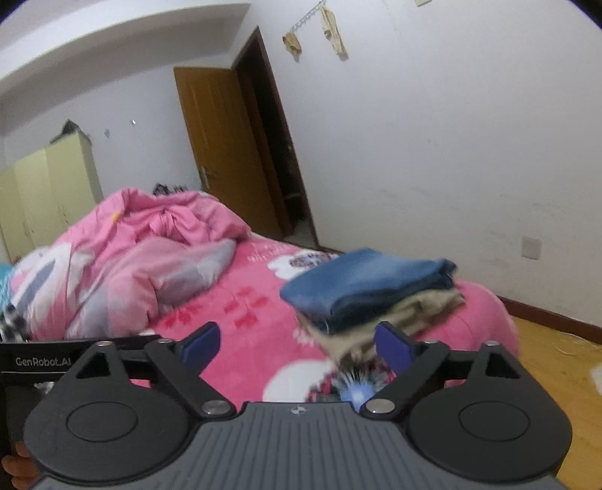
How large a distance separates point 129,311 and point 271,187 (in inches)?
98.56

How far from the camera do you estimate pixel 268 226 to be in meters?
2.940

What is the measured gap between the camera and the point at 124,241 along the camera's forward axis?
815 mm

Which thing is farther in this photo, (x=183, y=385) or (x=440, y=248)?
(x=440, y=248)

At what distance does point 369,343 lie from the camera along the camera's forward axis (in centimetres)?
33.5

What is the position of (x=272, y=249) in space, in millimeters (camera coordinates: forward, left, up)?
(1006, 92, 34)

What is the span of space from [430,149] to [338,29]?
84.9 centimetres

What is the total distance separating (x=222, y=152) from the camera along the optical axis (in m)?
2.383

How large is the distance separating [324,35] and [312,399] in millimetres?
1727

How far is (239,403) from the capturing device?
33.9cm

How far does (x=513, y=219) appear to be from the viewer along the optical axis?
0.836 meters

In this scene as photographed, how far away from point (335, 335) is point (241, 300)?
36.7 cm

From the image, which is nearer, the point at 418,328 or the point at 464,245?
the point at 418,328

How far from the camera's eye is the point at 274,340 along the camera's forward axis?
1.550ft

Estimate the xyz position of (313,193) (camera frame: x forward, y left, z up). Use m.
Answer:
(2.087, -0.110, 0.488)

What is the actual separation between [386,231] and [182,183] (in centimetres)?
196.8

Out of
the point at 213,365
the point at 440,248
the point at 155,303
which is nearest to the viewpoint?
the point at 213,365

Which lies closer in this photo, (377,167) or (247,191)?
(377,167)

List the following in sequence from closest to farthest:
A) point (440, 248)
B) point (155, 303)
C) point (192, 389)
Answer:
1. point (192, 389)
2. point (155, 303)
3. point (440, 248)

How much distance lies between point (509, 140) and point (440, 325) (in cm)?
83.7

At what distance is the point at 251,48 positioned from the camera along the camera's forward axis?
2.000 meters

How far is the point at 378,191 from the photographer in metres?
1.460

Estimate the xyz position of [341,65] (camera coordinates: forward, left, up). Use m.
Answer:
(1.265, -0.236, 1.053)
